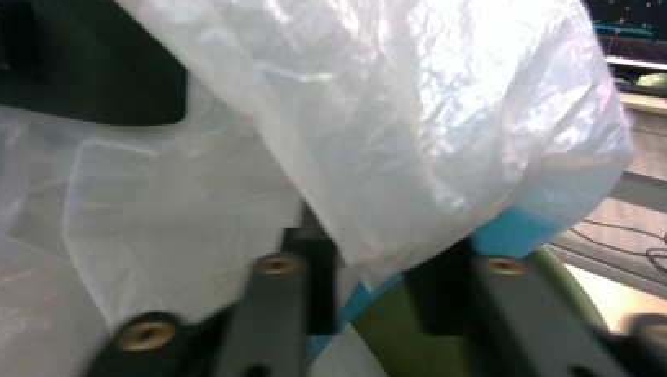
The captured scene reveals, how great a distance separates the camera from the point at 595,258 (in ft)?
5.218

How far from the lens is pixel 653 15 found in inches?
52.47

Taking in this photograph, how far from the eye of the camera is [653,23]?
4.399 feet

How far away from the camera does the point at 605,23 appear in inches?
55.20

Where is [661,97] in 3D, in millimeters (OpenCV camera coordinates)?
(1189, -332, 1266)

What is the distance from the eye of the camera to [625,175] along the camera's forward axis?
1534 mm

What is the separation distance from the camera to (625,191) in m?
1.550

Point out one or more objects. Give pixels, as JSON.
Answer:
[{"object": "film", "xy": [384, 149]}]

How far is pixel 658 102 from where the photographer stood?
1.201 m

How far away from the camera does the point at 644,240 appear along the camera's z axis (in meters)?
1.750

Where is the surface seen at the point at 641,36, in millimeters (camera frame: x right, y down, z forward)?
(1206, -595, 1368)
